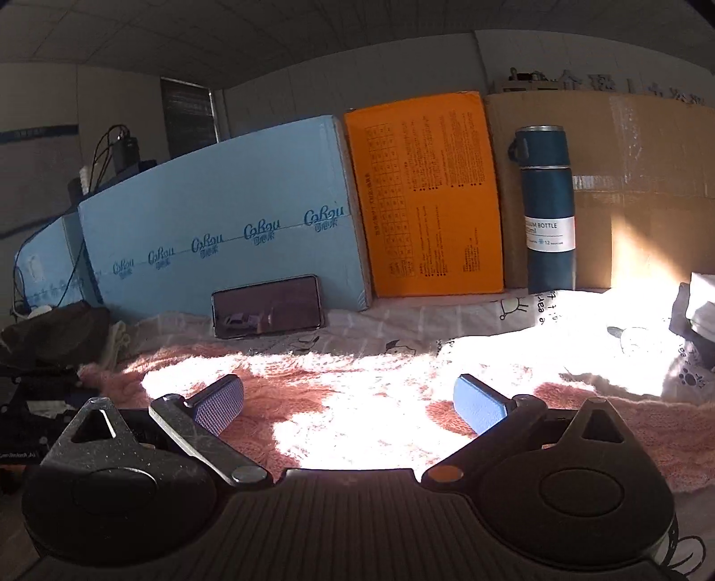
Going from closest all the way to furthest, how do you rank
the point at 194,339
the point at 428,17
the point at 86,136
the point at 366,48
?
the point at 194,339 → the point at 86,136 → the point at 428,17 → the point at 366,48

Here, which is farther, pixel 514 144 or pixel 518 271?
pixel 518 271

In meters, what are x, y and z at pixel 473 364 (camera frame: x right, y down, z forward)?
(0.105, 0.055, 0.256)

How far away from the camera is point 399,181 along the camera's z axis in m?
0.439

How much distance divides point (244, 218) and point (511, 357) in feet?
1.201

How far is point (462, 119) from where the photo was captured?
37.3 centimetres

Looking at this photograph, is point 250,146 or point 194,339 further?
point 194,339

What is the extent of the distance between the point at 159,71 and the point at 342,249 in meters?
3.712

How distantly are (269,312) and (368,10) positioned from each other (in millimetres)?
3358

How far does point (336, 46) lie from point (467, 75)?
5.151 ft

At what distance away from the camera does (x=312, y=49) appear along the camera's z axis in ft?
10.197

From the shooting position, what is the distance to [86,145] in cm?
192.5

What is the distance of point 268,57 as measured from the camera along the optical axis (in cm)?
308.1

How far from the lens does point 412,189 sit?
0.436 m

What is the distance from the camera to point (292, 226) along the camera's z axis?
43.4 centimetres

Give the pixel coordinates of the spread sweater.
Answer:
[312, 393]

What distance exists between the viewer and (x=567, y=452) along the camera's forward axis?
0.053 meters

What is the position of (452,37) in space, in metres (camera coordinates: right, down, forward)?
(1.264, -3.085, 2.915)
